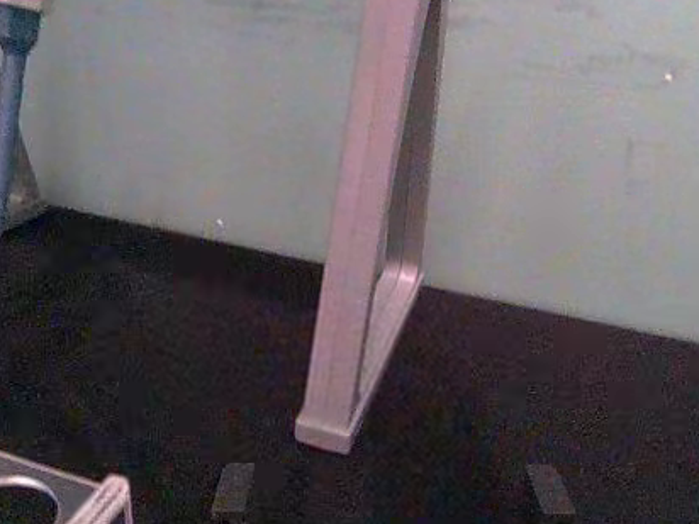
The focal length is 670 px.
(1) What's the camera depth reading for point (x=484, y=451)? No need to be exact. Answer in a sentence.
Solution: The depth of point (x=484, y=451) is 305 mm.
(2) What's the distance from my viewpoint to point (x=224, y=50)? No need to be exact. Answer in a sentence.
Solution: Point (x=224, y=50) appears at a camera distance of 426 mm.
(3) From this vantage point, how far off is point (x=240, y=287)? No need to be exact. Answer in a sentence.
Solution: The distance between the lens and point (x=240, y=287) is 416 mm.
